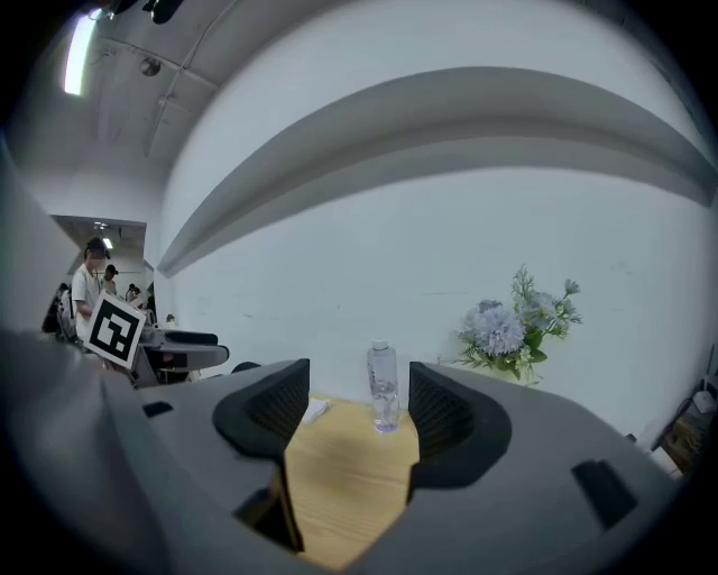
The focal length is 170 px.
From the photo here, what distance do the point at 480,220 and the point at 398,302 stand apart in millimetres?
262

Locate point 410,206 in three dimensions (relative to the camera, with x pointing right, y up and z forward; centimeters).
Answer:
(11.9, 18.1, 37.1)

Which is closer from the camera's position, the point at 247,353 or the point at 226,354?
the point at 226,354

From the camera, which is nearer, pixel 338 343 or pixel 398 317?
pixel 398 317

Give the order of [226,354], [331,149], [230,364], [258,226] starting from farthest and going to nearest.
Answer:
[230,364]
[258,226]
[331,149]
[226,354]

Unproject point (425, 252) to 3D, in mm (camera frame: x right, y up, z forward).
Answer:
(149, 69, 362)

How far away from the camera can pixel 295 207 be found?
1.675 feet

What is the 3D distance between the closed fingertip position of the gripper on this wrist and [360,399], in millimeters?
435

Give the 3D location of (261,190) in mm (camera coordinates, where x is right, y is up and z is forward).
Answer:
(-386, 367, 569)

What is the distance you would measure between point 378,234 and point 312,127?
1.052 ft

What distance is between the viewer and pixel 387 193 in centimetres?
39.0

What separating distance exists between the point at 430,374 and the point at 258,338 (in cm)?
72.7

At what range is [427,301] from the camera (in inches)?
14.29

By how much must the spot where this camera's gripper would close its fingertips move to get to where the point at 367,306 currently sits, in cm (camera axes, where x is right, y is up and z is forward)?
(2.7, -0.5, 31.5)

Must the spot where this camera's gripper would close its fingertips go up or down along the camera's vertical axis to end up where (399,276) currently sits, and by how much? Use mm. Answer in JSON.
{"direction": "up", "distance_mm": 67}

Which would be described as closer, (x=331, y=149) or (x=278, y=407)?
(x=278, y=407)

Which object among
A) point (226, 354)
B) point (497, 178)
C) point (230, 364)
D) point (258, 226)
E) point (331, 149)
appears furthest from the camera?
point (230, 364)

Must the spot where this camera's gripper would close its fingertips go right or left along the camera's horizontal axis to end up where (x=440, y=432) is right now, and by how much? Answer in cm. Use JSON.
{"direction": "right", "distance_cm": 4.2}

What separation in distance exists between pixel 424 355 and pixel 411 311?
0.111 m

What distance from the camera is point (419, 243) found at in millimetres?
367

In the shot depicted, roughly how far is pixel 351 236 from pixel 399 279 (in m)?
0.167

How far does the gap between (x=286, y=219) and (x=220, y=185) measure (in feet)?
0.980

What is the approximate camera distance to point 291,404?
0.071 m

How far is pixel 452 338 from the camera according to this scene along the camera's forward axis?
34.1 centimetres

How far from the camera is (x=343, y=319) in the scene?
450mm

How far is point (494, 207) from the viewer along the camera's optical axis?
0.295m

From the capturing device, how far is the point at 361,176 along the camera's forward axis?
0.415m
